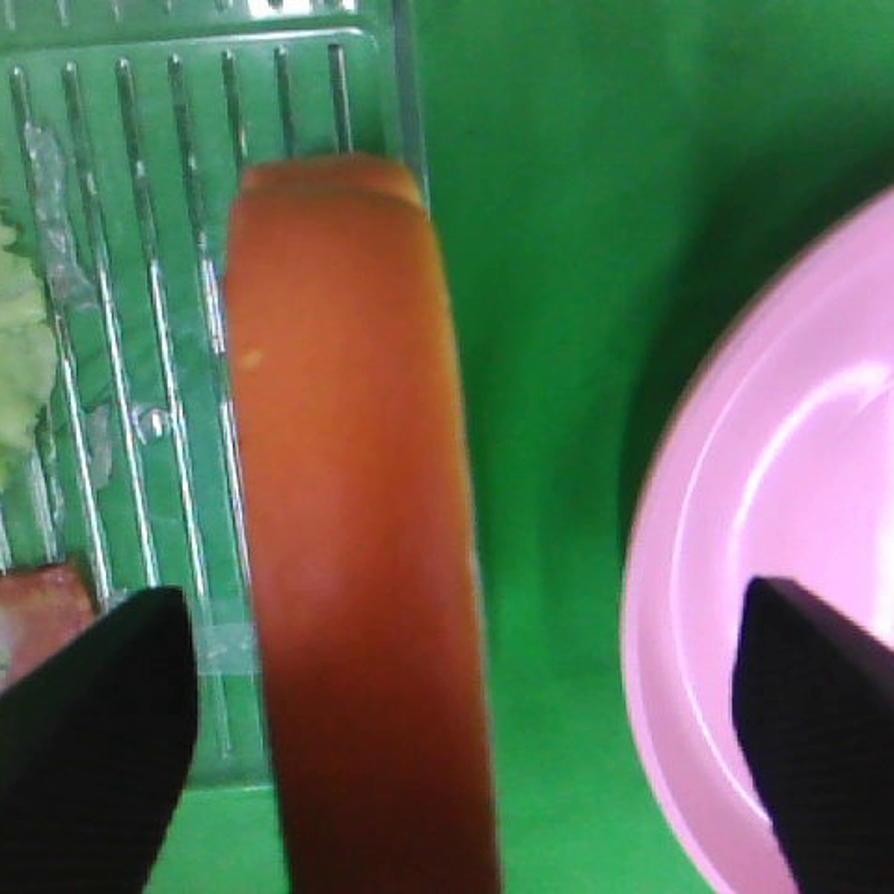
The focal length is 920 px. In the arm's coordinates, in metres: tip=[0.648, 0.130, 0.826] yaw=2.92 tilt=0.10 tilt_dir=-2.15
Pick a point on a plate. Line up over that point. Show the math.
Plate: pixel (861, 447)
Going straight down, the gripper lands at: (461, 647)
Error right in the picture ~ 0.094 m
Error up in the picture ~ 0.000 m
Picture right, in the arm's axes = (cos(yaw), sin(yaw)) = (cos(2.92), sin(2.92)) = (-0.976, 0.220)
Picture up, in the arm's axes = (-sin(yaw), cos(yaw)) = (-0.220, -0.976)
Move = error right * picture right + error up * picture up = 0.094 * (-0.976, 0.220) + 0.000 * (-0.220, -0.976) = (-0.092, 0.021) m
Goal = tip + move = (0.648, 0.130) + (-0.092, 0.021) = (0.556, 0.151) m
Distance to move = sqrt((-0.092)**2 + 0.021**2) = 0.094 m
Lined up to begin with (within 0.02 m)? 0.094 >= 0.02, so no
